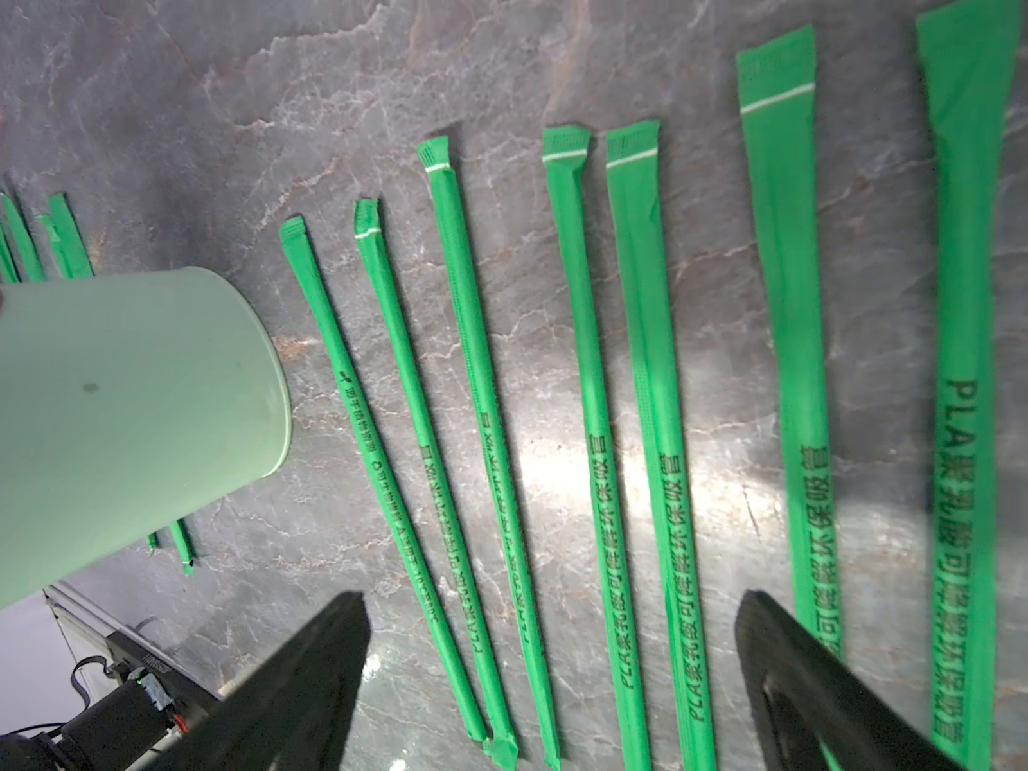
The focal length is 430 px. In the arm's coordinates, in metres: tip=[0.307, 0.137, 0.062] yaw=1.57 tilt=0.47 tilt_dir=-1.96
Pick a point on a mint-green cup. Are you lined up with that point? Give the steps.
Mint-green cup: pixel (109, 408)
Where the gripper would land: (611, 509)
Offset right in the picture ≈ -0.165 m
Offset up in the picture ≈ 0.022 m
Picture right, in the arm's axes = (cos(yaw), sin(yaw)) = (cos(1.57), sin(1.57)) = (0.001, 1.000)
Picture up, in the arm's axes = (-sin(yaw), cos(yaw)) = (-1.000, 0.001)
Move = offset right * picture right + offset up * picture up = -0.165 * (0.001, 1.000) + 0.022 * (-1.000, 0.001) = (-0.022, -0.165) m
New position = tip + move = (0.307, 0.137) + (-0.022, -0.165) = (0.285, -0.028) m
Length of the move = sqrt((-0.022)^2 + (-0.165)^2) = 0.166 m
Lined up (within 0.02 m)? 0.166 >= 0.02, so no
